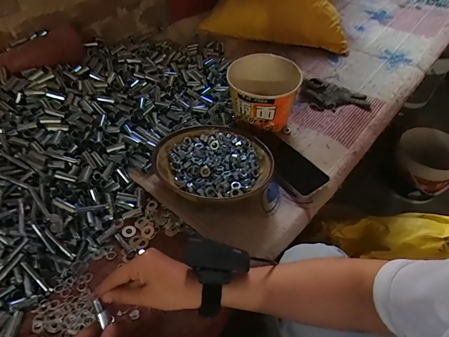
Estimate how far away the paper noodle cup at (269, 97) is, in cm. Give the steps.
Endpoints: (264, 52), (264, 129)
Actual size ≈ 15.6 cm
Apparent size = 129 - 52 = 77 px
Focal length ≈ 320 px
Depth = focal length * actual size / apparent size = 320 * 15.6 / 77 = 64.8 cm
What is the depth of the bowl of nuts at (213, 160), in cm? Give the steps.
Endpoints: (151, 161), (274, 166)
Actual size ≈ 21.3 cm
Apparent size = sqrt((274 - 151)^2 + (166 - 161)^2) = 123 px
Depth = focal length * actual size / apparent size = 320 * 21.3 / 123 = 55.4 cm
